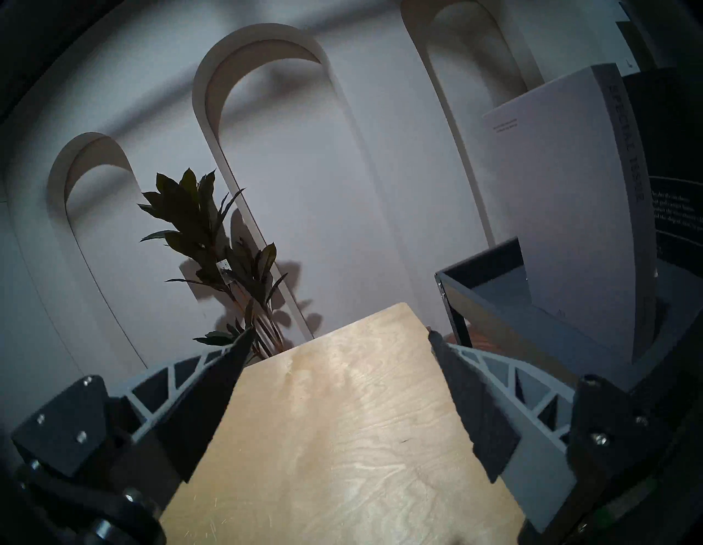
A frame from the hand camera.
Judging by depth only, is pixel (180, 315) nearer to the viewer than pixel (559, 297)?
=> no
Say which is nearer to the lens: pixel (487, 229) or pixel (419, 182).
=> pixel (419, 182)
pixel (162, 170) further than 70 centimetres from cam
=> yes
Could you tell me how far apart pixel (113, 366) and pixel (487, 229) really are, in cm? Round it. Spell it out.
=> two hundred seventy-nine centimetres
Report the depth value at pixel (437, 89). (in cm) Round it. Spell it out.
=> one hundred fifty-seven centimetres
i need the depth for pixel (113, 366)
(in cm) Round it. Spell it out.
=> one hundred sixty-two centimetres
